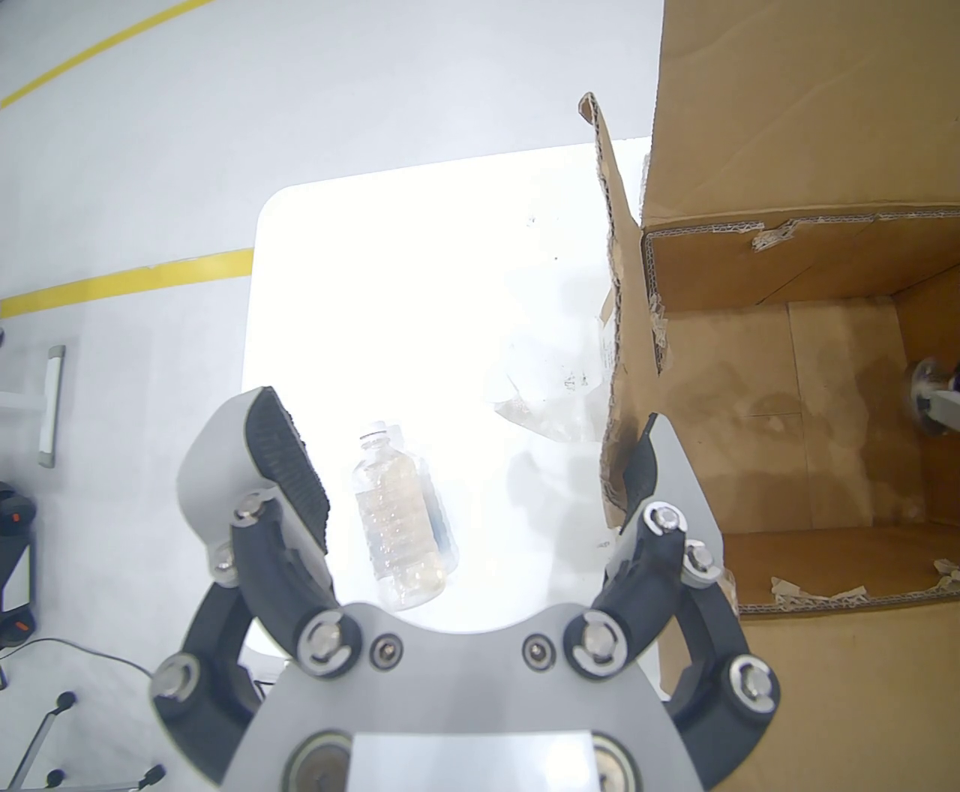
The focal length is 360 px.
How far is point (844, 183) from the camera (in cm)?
19.4
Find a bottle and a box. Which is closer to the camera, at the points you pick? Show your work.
Bottle: at (408, 565), depth ≈ 36.3 cm
Box: at (798, 246), depth ≈ 23.7 cm
Compare the depths: 23.7 < 36.3
Closer: box
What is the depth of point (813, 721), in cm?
15.5
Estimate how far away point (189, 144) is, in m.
1.329
